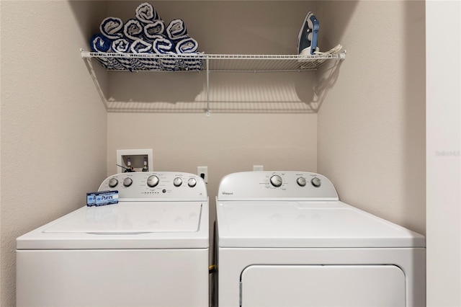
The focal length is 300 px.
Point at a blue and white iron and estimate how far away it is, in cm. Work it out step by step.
Location: (308, 35)
Opposite edges: (305, 54), (312, 12)
Span in the image = √((312 - 305)² + (54 - 12)²) = 43 px
True span ≈ 24.5 cm
Distance = focal length · true span / span in the image = 300 · 24.5 / 43 = 170.9 cm
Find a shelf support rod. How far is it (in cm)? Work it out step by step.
Location: (207, 86)
Opposite edges: (207, 57), (208, 115)
Span in the image = √((208 - 207)² + (115 - 57)²) = 58 px
True span ≈ 37.6 cm
Distance = focal length · true span / span in the image = 300 · 37.6 / 58 = 194.5 cm
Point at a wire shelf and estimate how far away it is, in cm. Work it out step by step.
Location: (211, 61)
Opposite edges: (81, 55), (343, 59)
Span in the image = √((343 - 81)² + (59 - 55)²) = 262 px
True span ≈ 161.9 cm
Distance = focal length · true span / span in the image = 300 · 161.9 / 262 = 185.4 cm
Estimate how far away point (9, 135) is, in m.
1.127
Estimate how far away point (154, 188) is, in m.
1.694
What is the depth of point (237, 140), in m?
2.025
